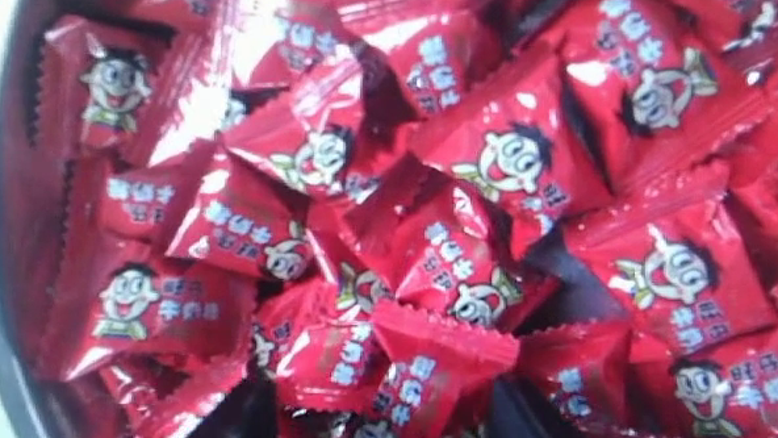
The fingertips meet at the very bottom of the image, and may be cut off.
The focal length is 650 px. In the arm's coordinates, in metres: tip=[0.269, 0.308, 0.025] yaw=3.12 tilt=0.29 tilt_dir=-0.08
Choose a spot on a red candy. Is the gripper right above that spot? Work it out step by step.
Red candy: at (510, 142)
Going straight down, the gripper lands at: (389, 411)
Error right in the picture ≈ 0.018 m
Error up in the picture ≈ 0.050 m
Picture right, in the arm's axes = (cos(yaw), sin(yaw)) = (cos(3.12), sin(3.12)) = (-1.000, 0.022)
Picture up, in the arm's axes = (-sin(yaw), cos(yaw)) = (-0.022, -1.000)
Move = error right × picture right + error up × picture up = 0.018 × (-1.000, 0.022) + 0.050 × (-0.022, -1.000) = (-0.019, -0.050) m
Target = tip + move = (0.269, 0.308) + (-0.019, -0.050) = (0.250, 0.258) m
Length of the move = √((-0.019)² + (-0.050)²) = 0.053 m
Lined up (within 0.02 m)? 0.053 ≥ 0.02, so no
